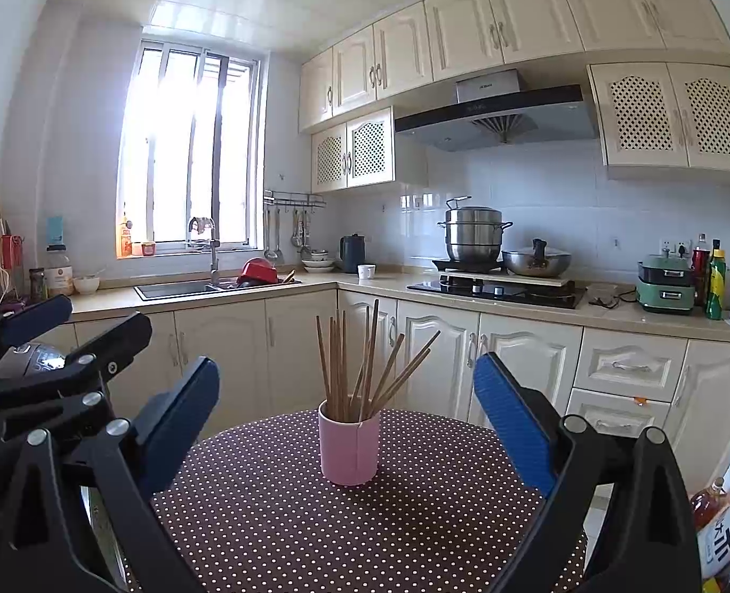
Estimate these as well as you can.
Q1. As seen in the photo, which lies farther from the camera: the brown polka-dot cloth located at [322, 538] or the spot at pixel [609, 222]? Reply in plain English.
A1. In terms of distance to the camera, between the brown polka-dot cloth located at [322, 538] and the spot at pixel [609, 222] the larger belongs to the spot at pixel [609, 222].

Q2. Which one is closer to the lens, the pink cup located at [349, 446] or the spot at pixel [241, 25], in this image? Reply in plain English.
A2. The pink cup located at [349, 446] and the spot at pixel [241, 25] differ in depth, and the closer of them is the pink cup located at [349, 446].

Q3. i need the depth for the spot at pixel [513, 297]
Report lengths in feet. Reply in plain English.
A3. The image puts the spot at pixel [513, 297] at a depth of 4.0 feet.

